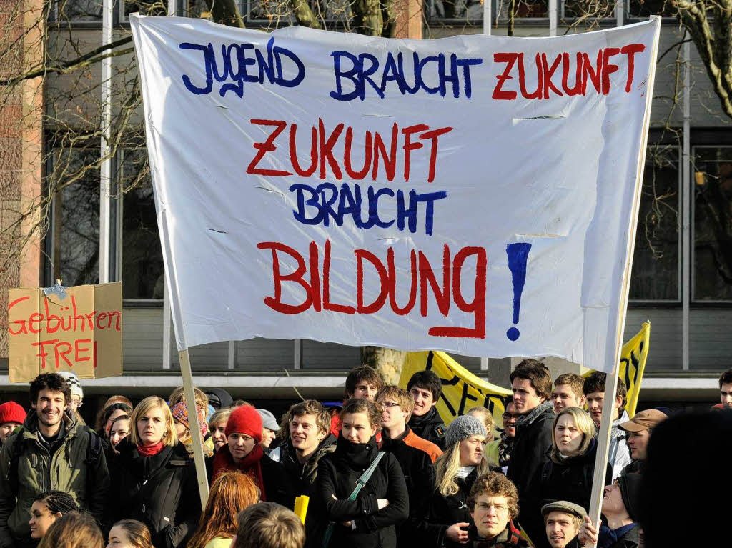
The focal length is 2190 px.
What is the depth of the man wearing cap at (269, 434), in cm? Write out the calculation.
Edge pixels: (262, 408), (270, 454)
True span ~ 30.4 cm
Apparent span = sqrt((270 - 262)**2 + (454 - 408)**2) = 47 px
Distance from the camera = focal length * true span / apparent span = 2190 * 30.4 / 47 = 1416.5 cm
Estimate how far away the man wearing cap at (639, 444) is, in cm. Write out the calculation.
Edge pixels: (655, 409), (621, 474)
True span ~ 37.8 cm
Apparent span = sqrt((655 - 621)**2 + (474 - 409)**2) = 73 px
Distance from the camera = focal length * true span / apparent span = 2190 * 37.8 / 73 = 1134.0 cm
